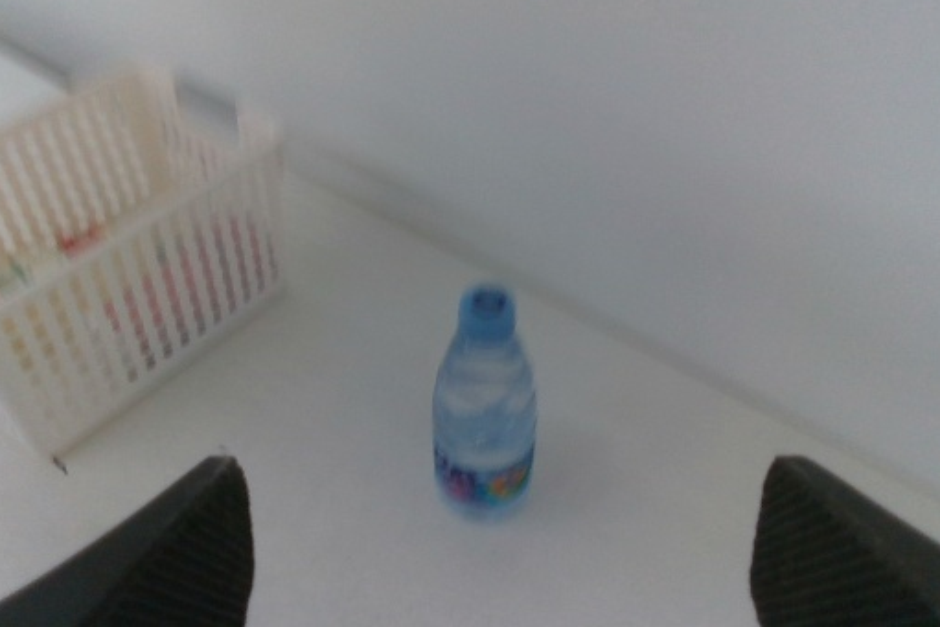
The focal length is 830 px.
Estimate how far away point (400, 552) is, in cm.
52.5
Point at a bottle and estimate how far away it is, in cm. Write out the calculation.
Pixel: (484, 407)
Endpoints: (433, 397), (536, 397)
Apparent size = 536 - 433 = 103 px
True size ≈ 6.1 cm
Distance = focal length × true size / apparent size = 830 × 6.1 / 103 = 49.2 cm
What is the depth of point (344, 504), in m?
0.55
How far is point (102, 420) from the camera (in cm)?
59.5
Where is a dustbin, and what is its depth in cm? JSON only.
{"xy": [91, 280], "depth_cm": 52.2}
